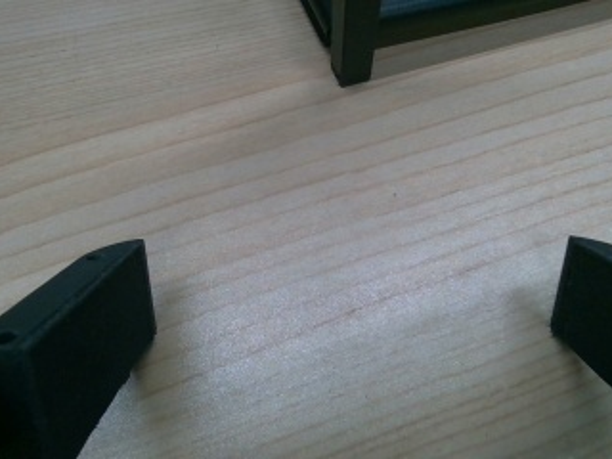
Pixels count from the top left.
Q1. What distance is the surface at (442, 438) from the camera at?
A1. 7.4 cm.

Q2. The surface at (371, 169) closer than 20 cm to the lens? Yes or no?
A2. Yes.

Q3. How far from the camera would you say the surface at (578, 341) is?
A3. 7.0 cm.

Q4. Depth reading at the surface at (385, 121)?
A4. 10.6 cm.

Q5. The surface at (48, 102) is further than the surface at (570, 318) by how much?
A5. 3.9 cm.

